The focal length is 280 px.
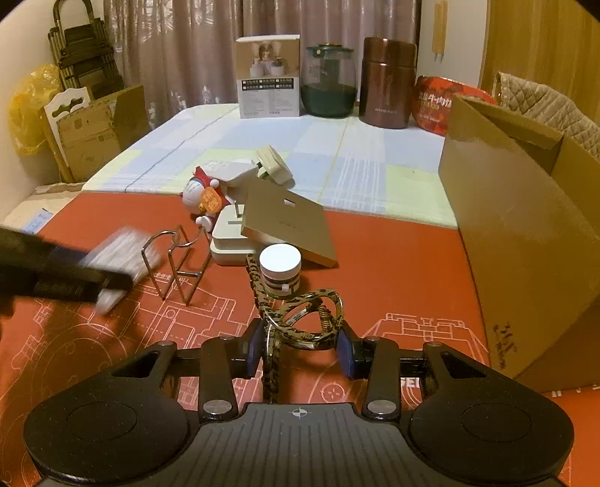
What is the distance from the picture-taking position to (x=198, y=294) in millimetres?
225

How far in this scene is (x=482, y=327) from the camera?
19.2 centimetres

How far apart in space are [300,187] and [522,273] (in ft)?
0.868

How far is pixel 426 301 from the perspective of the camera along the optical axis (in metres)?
0.216

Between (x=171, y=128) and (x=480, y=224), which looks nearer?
(x=480, y=224)

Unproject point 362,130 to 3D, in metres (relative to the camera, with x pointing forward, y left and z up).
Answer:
(0.498, -0.123, 0.252)

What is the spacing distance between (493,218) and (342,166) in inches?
9.37

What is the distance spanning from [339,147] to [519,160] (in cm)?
32.4

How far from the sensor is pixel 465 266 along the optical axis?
24.5 centimetres

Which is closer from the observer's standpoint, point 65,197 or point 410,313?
point 410,313

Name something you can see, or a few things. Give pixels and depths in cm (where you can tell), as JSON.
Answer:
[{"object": "wire stand", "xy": [176, 258]}, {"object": "tan lid", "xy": [288, 221], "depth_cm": 24.9}, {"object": "small white-lidded jar", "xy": [280, 267], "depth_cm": 20.2}, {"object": "large cardboard box", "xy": [525, 244], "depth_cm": 14.1}, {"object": "plug", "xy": [273, 167], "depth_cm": 31.6}, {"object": "strap", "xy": [303, 318]}]

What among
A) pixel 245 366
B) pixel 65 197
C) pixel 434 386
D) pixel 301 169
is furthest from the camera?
pixel 65 197

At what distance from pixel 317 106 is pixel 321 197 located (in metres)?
0.329

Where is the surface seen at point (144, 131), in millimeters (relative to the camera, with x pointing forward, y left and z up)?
(1063, 713, 594)

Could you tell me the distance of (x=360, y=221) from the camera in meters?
0.295

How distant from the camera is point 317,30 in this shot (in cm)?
104.9

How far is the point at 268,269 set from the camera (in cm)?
20.2

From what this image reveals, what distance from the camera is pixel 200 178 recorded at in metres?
0.289
